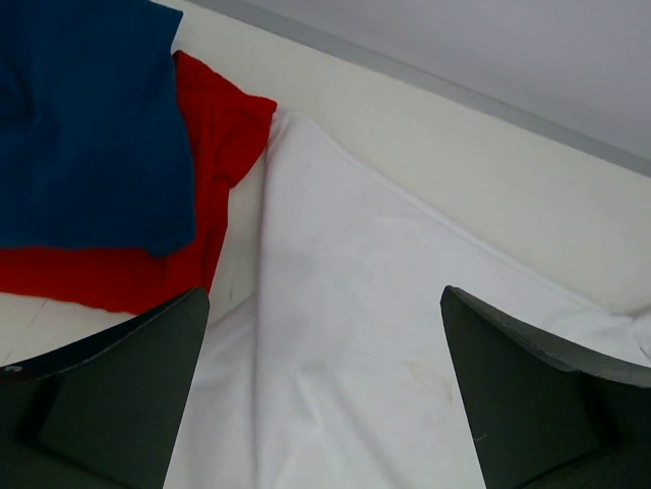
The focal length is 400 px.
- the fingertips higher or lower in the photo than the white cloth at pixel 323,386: Higher.
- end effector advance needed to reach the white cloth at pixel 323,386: 2.9 centimeters.
